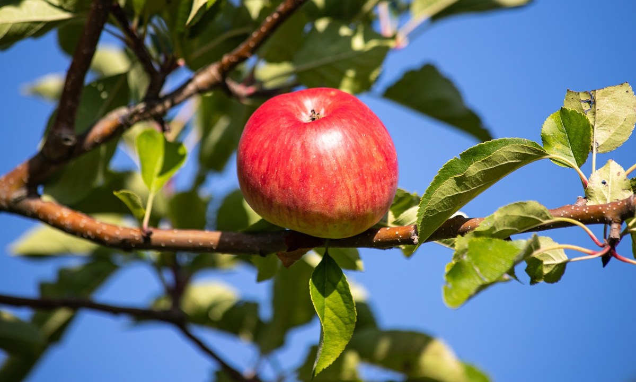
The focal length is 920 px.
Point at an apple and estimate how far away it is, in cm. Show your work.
Position in the image: (318, 163)
Endpoints: (243, 133), (394, 193)
Size in the image = sqrt((394 - 243)^2 + (193 - 133)^2) = 162 px
Physical size: about 8.0 cm
Depth = focal length * physical size / size in the image = 920 * 8.0 / 162 = 45.4 cm
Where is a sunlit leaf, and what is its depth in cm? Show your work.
Position in the image: (471, 178)
Endpoints: (417, 217), (527, 139)
Size in the image = sqrt((527 - 417)^2 + (217 - 139)^2) = 135 px
Physical size: about 6.1 cm
Depth = focal length * physical size / size in the image = 920 * 6.1 / 135 = 41.6 cm
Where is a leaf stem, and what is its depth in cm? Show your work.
Position in the image: (572, 166)
Endpoints: (546, 155), (587, 180)
Size in the image = sqrt((587 - 546)^2 + (180 - 155)^2) = 48 px
Physical size: about 2.3 cm
Depth = focal length * physical size / size in the image = 920 * 2.3 / 48 = 44.1 cm
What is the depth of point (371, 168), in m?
0.449
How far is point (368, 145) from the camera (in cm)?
45.2
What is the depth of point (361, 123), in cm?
45.9
